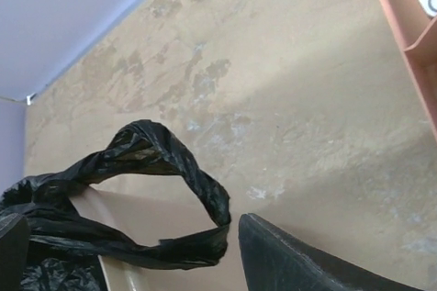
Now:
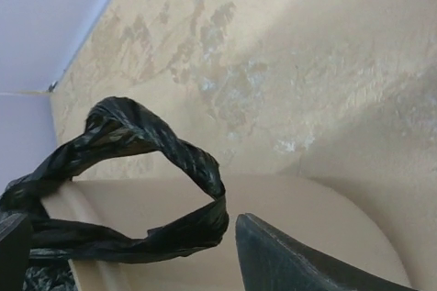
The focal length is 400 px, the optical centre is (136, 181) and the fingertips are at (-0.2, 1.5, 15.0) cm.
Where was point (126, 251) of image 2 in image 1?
[136, 253]
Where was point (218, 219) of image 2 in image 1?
[219, 244]
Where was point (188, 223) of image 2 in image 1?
[195, 241]
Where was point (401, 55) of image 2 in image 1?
[366, 134]
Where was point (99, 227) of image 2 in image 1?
[115, 230]
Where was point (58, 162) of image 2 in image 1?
[88, 167]
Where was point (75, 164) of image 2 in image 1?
[101, 173]
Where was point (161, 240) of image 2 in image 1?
[170, 251]
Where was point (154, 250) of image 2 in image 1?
[162, 257]
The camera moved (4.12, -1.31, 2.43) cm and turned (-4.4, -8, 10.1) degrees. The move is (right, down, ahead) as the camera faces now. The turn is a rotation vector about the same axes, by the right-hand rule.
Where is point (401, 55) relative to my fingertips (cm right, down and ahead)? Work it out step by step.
In image 1: (366, 134)
Lens distortion: small
Corrected for the turn = (366, 134) rotated by (4.4, 8, -10.1) degrees = (435, 47)
Disparity in x = 435 − 401 = 34 px
Pixels from centre = 435 − 136 = 299 px
Depth = (focal length × move right − pixels from centre × move ahead) / disparity = (400 × 4.12 − 299 × 2.43) / 34 = (1648 − 726.57) / 34 = 921.43 / 34 = 27.1 cm
Right of the camera ≈ 18.2 cm
Down from the camera ≈ -8.6 cm
From the fingertips = (right, down, depth) − fingertips = (18.2, -8.6, 27.1) − (-0.2, 1.5, 15.0) = (18.4, -10.1, 12.1) cm
Is that point where the fingertips would close? no
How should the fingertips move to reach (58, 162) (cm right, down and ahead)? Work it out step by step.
In image 1: (88, 167)
Lens distortion: small
Corrected for the turn = (88, 167) rotated by (4.4, 8, -10.1) degrees = (139, 140)
Disparity in x = 139 − 58 = 81 px
Pixels from centre = 139 − 136 = 3 px
Depth = (focal length × move right − pixels from centre × move ahead) / disparity = (400 × 4.12 − 3 × 2.43) / 81 = (1648 − 7.29) / 81 = 1640.71 / 81 = 20.3 cm
Right of the camera = (x − centre x) × depth / focal length = (58 − 136) × 20.3 / 400 = -4.0 cm
Down from the camera = (y − centre y) × depth / focal length = (162 − 181) × 20.3 / 400 = -1.0 cm
From the fingertips = (right, down, depth) − fingertips = (-4.0, -1.0, 20.3) − (-0.2, 1.5, 15.0) = (-3.8, -2.5, 5.3) cm
Is that point where the fingertips would close? no
